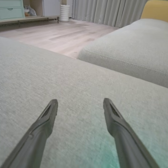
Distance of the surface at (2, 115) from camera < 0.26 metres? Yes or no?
Yes.
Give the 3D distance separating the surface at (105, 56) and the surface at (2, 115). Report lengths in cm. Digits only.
40.2
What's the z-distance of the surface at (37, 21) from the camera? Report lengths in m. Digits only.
2.738
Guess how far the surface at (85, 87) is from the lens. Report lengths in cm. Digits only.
18.0
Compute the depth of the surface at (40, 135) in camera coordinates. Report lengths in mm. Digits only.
69
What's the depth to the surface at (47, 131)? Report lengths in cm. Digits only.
7.8
